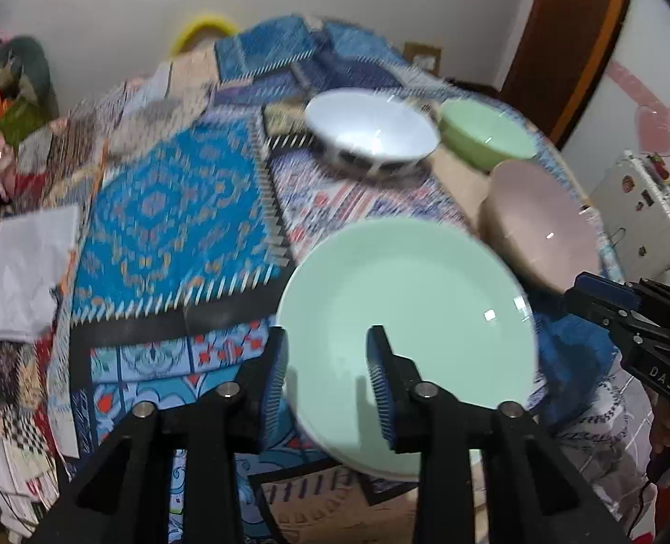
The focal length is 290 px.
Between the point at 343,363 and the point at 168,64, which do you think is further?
the point at 168,64

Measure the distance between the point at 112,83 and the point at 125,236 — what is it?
148.8cm

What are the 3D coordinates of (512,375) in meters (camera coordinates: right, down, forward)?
(0.129, 0.076, 0.172)

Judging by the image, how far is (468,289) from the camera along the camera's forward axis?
21.1 centimetres

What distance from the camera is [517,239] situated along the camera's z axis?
0.856ft

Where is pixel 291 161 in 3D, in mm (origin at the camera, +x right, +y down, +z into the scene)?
(-45, -115, 283)

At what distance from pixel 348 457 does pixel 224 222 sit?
217mm

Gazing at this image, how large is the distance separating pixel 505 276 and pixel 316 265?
151mm

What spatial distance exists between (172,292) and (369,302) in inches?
6.26

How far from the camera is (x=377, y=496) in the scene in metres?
0.138

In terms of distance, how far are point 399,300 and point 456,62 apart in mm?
2129

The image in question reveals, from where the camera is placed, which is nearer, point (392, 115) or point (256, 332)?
point (256, 332)

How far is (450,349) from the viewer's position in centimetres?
18.9

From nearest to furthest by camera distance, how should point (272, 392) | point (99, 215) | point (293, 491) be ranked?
1. point (272, 392)
2. point (293, 491)
3. point (99, 215)

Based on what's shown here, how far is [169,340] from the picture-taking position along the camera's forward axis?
195 mm

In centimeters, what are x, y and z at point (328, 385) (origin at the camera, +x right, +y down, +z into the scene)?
(-0.4, 6.8, 16.4)

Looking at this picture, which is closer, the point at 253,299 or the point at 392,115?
the point at 253,299

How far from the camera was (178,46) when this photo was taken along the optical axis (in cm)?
92.8

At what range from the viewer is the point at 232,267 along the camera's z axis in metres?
0.226

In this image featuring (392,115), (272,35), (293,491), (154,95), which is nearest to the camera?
(293,491)

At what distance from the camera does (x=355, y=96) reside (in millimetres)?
301

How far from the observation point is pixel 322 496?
0.138 meters

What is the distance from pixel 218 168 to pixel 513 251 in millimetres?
302
